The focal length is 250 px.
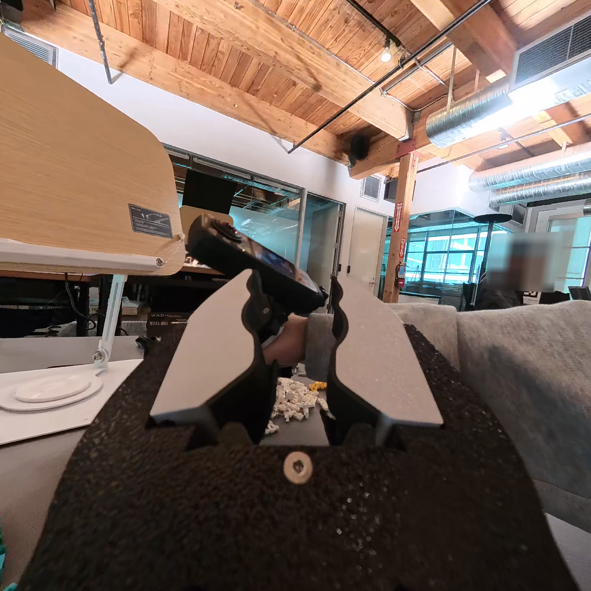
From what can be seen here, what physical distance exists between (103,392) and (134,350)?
172 millimetres

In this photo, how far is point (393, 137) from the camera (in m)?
3.988

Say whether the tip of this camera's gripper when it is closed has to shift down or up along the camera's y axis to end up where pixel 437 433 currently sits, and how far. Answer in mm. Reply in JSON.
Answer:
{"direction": "down", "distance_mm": 43}

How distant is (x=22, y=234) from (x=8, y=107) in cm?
12.5

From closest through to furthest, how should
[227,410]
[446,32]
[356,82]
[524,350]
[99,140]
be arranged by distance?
[227,410] < [524,350] < [99,140] < [446,32] < [356,82]

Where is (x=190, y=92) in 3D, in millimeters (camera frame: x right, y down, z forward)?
(-1387, -2671, 3263)

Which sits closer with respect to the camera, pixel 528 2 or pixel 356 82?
pixel 528 2

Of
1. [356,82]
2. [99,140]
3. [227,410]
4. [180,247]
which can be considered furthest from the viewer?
[356,82]

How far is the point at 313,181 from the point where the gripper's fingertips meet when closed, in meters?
4.779

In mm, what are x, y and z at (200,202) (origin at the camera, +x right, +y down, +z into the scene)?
(-584, -571, 1525)

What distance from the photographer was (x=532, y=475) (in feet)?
0.529

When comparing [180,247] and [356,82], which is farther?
[356,82]

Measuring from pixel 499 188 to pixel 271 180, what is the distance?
14.248 feet

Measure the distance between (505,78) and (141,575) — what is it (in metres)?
3.505

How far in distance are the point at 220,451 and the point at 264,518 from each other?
0.015 metres

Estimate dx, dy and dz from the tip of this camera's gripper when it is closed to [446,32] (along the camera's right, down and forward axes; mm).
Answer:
(1164, -2023, 1773)

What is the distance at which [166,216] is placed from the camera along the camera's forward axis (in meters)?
0.402

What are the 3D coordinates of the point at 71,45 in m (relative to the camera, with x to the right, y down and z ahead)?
(-2.412, -2.701, 2.674)

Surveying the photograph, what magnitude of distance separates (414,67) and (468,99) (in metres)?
0.872

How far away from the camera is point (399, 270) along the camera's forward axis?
12.539ft

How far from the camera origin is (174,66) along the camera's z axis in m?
3.129

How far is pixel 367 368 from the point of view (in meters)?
0.075

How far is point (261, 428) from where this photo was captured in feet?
0.745

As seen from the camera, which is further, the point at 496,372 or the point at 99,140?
the point at 99,140

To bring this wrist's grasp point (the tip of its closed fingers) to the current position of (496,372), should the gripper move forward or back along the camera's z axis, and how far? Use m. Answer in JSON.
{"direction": "forward", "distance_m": 0.038}

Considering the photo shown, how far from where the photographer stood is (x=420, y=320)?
222mm

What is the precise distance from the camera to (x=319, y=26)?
2548 mm
